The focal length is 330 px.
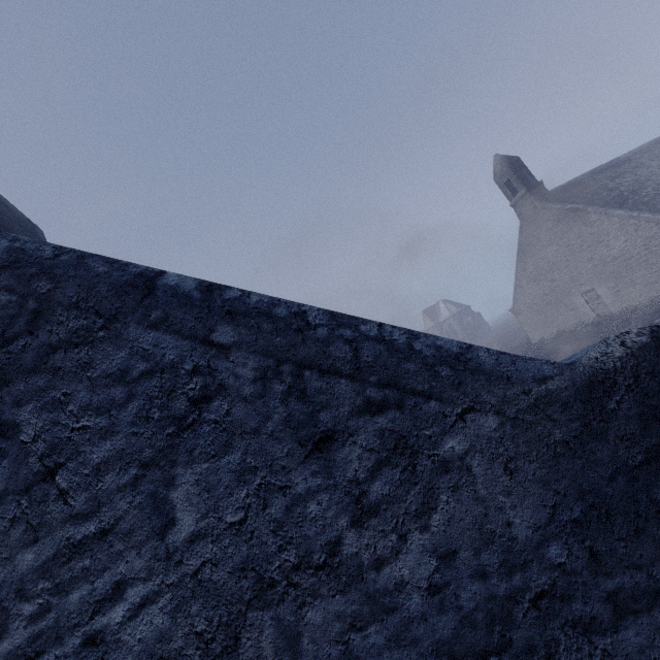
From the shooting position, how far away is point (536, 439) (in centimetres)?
136

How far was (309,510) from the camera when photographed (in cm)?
131

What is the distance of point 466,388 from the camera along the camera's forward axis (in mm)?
1417

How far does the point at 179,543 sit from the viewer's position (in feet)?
4.20

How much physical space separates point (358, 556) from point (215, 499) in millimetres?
604

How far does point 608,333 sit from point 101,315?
20.1 meters

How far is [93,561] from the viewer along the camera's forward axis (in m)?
1.27

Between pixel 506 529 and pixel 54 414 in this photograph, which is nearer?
pixel 506 529

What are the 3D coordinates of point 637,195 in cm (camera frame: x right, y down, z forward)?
(1732, -757, 1856)

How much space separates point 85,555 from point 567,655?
1.85 metres

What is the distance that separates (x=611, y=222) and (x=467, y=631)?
23322 millimetres

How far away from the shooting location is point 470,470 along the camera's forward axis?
1346 millimetres

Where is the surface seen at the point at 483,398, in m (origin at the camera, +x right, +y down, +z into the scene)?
(0.65, 0.29, 1.41)

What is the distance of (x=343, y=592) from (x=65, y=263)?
1.91 m

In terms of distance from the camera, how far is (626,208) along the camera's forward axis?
1778 cm

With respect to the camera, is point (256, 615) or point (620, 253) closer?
point (256, 615)

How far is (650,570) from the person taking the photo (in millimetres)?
1274

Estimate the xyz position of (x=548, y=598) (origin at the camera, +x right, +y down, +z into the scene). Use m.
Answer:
(0.83, 1.02, 1.25)

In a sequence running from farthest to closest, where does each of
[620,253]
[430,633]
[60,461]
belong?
[620,253] > [60,461] > [430,633]

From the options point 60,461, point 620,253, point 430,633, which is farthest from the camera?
point 620,253

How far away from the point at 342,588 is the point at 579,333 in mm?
24009

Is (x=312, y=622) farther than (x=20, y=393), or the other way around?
(x=20, y=393)

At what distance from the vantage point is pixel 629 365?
1459 millimetres
